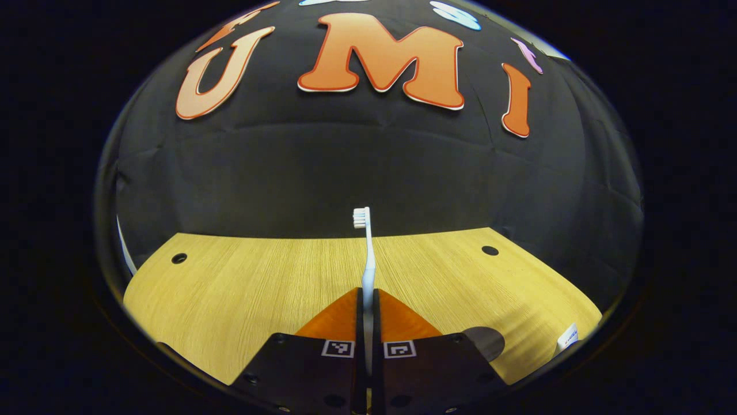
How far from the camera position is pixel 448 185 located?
441mm

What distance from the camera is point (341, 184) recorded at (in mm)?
402

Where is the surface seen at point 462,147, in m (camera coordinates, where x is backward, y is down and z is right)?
(-0.389, -0.181, 0.235)

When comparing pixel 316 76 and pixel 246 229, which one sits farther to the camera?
pixel 246 229

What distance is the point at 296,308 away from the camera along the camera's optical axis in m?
0.255

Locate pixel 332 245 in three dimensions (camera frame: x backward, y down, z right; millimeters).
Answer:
(-449, 96, -88)

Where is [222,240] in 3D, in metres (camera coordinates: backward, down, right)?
(-0.405, 0.096, -0.419)

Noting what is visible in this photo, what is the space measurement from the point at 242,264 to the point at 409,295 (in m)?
0.364

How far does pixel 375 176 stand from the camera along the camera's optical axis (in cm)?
40.6

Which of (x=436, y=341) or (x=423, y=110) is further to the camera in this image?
(x=423, y=110)

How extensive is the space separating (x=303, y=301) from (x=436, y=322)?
229 millimetres

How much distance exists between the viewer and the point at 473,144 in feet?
1.280

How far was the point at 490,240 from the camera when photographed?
1.589ft

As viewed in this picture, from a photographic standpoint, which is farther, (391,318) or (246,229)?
(246,229)

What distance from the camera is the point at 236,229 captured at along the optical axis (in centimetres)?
41.1

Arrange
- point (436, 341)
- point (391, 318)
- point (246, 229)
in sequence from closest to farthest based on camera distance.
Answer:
point (436, 341) → point (391, 318) → point (246, 229)

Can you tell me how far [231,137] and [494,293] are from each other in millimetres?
682

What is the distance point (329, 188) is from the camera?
0.403 meters

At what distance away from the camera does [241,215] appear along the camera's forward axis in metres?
0.394

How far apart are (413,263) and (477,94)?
51.0 cm

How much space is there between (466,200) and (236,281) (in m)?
0.622

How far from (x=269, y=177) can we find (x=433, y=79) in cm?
45.4

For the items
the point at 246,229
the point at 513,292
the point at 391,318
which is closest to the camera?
the point at 391,318
